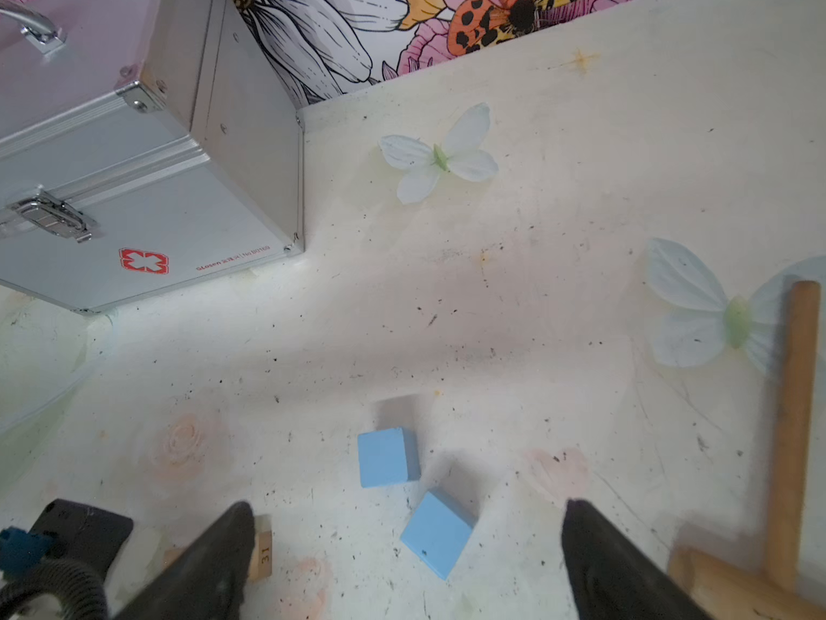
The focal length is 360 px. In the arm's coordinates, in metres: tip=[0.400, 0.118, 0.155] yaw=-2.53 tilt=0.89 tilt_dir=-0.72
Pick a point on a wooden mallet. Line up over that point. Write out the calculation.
Wooden mallet: at (792, 410)
Where the gripper would land: (472, 495)
Offset right in the image ~ 0.169 m
Offset up in the image ~ 0.039 m
Image right, in the arm's axes = (cos(yaw), sin(yaw)) = (cos(-2.53), sin(-2.53)) = (-0.819, -0.574)
Image up, in the arm's axes = (-sin(yaw), cos(yaw)) = (0.574, -0.819)
Move = offset right * image right + offset up * image up = 0.169 * (-0.819, -0.574) + 0.039 * (0.574, -0.819) = (-0.116, -0.129) m
Target = tip + move = (0.400, 0.118) + (-0.116, -0.129) = (0.284, -0.011) m
Distance to move = sqrt((-0.116)**2 + (-0.129)**2) = 0.173 m
Lined up before the move (within 0.02 m)? 0.173 >= 0.02, so no
